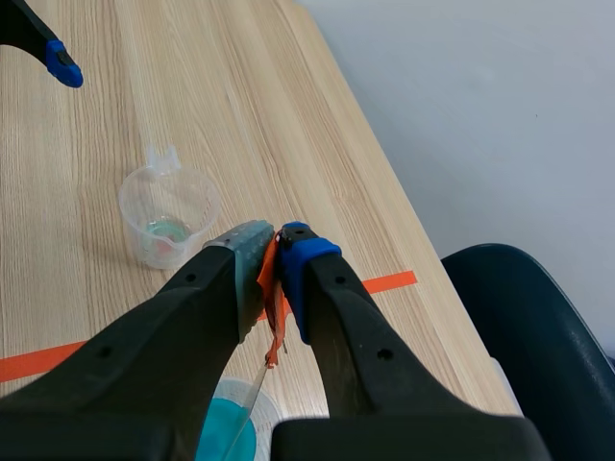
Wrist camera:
Measured from the camera, the point at (35, 118) is 451 millimeters away.
From the lens, the point at (231, 210) is about 490 millimeters away.
From the viewpoint of this photo, the point at (507, 193) is 1084 millimeters away.
